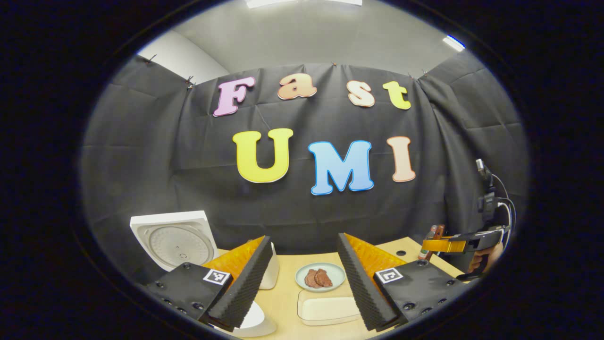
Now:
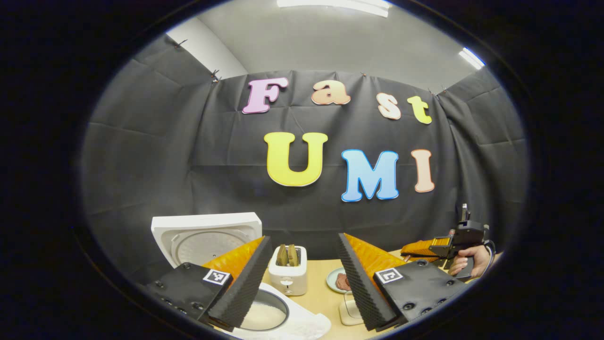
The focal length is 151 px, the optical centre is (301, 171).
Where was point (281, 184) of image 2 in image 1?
[252, 181]
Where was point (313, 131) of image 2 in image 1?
[278, 127]
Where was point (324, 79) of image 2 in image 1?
[291, 73]
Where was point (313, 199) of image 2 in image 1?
[284, 194]
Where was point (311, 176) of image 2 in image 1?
[278, 171]
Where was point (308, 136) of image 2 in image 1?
[274, 132]
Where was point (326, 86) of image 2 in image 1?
[293, 80]
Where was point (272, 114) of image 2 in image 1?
[240, 114]
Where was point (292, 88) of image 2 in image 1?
[259, 86]
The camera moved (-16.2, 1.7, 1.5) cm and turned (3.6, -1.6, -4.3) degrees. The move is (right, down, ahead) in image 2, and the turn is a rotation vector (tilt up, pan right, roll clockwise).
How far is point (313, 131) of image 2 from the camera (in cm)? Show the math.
Match in image 1: (278, 127)
Lens distortion: too large to triangulate
Depth by eye: about 88.3 cm
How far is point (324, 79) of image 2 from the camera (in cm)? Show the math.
Match in image 1: (291, 73)
Lens distortion: too large to triangulate
Depth by eye: about 92.1 cm
